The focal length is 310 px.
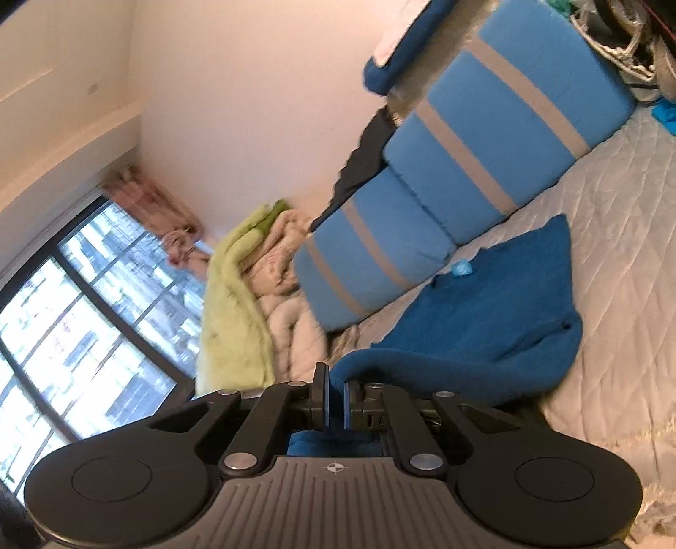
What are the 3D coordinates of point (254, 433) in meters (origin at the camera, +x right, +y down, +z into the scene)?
(-0.019, 0.031, 0.067)

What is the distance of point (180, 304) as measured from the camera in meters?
1.93

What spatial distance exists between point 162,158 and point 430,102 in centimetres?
158.3

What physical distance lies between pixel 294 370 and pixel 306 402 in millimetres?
983

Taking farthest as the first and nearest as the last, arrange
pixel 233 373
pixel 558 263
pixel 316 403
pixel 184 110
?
pixel 184 110
pixel 233 373
pixel 558 263
pixel 316 403

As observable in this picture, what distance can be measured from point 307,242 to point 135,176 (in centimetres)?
146.9

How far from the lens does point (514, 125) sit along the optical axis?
47.8 cm

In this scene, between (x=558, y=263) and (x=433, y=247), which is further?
(x=433, y=247)

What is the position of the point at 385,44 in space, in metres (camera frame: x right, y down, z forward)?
(0.117, -0.602, 0.590)

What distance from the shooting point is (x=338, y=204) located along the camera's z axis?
3.058 feet

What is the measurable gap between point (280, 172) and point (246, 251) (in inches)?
15.88

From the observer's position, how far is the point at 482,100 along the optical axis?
19.54 inches

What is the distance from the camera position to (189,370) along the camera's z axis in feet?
5.54

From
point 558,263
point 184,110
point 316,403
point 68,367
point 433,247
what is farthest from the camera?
point 68,367

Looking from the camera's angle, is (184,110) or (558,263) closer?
(558,263)

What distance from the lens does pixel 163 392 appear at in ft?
5.34

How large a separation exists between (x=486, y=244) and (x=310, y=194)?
2.876 ft

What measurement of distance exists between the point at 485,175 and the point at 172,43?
1395 mm

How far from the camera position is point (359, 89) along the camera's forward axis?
0.90 m

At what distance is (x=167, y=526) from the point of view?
1.40 inches

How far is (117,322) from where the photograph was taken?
5.216ft

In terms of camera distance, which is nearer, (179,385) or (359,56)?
(359,56)

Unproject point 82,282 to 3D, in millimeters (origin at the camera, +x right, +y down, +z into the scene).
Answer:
(-1613, -91, 1569)
